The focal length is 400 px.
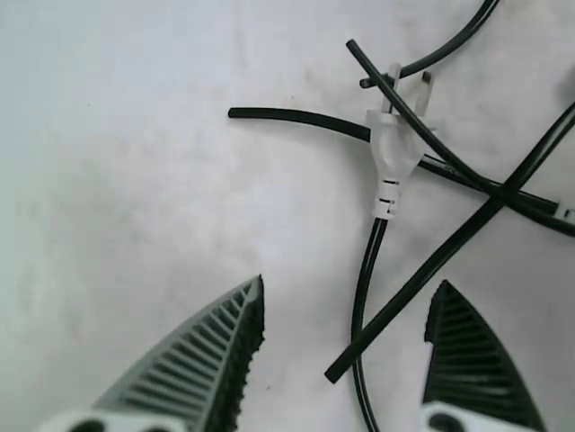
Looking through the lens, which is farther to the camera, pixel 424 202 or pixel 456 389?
pixel 424 202

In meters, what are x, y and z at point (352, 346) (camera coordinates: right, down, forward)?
(0.023, 0.046, 0.145)

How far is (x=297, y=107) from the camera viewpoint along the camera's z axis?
17.2 centimetres

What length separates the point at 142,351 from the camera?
17.2cm

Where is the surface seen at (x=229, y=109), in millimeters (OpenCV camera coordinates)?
(-26, -47, 179)

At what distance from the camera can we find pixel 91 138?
0.192 m

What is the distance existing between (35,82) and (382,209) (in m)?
0.183

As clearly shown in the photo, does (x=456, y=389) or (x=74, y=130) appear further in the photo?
(x=74, y=130)

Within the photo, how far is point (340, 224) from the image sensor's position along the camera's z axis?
160 mm

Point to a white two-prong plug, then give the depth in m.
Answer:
(391, 144), 0.148 m

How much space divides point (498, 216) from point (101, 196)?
166mm

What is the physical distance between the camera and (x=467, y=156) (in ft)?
0.502

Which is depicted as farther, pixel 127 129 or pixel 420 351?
pixel 127 129

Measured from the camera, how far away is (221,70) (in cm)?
18.3

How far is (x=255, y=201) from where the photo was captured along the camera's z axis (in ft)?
0.555

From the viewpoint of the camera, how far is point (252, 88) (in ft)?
0.584

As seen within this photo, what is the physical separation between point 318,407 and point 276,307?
0.040 metres

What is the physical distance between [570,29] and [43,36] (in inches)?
9.48
